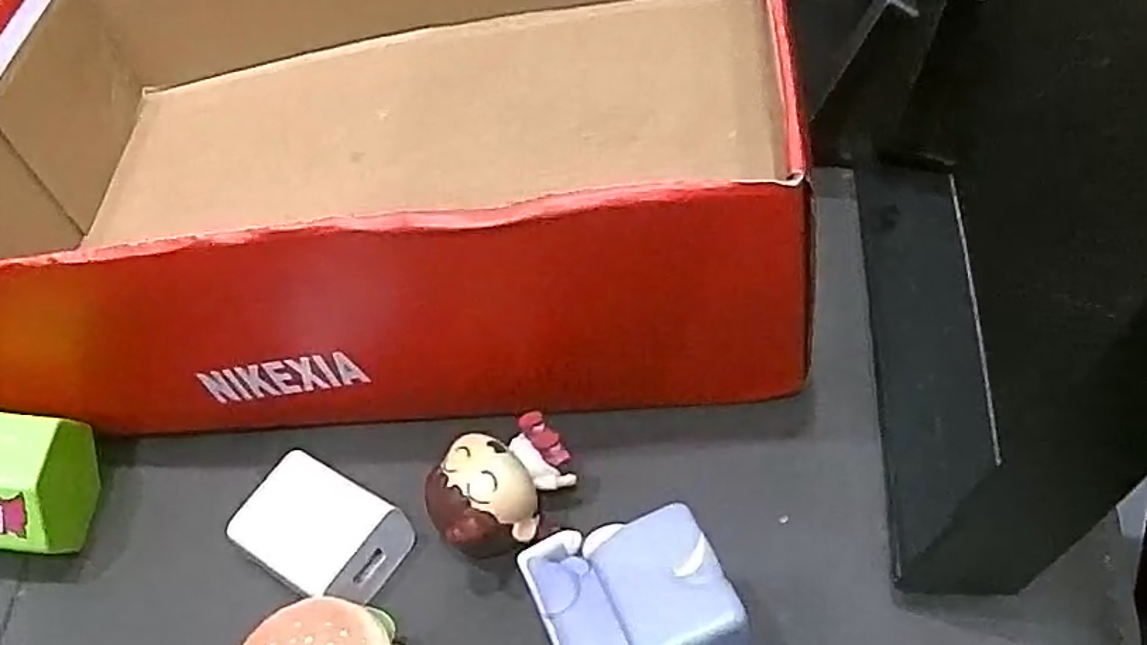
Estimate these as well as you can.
**To shift a digital zoom from framing the open red shoebox to framing the lilac block toy located at column 652, row 625, which horizontal direction must the view pan in the image, left or right? Format: JSON**
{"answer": "right"}

**Which of the open red shoebox or the lilac block toy located at column 652, row 625 would come nearer the other if slid leftward in the camera's view? Format: JSON**
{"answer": "the lilac block toy"}

**Would pulling the white charger to the right bring it closer to the centre of the photo? Format: JSON**
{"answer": "yes"}

**After a horizontal mirror of the image, is the green cube toy located at column 10, row 481 found to the left or right of the white charger? Format: JSON**
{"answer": "right"}

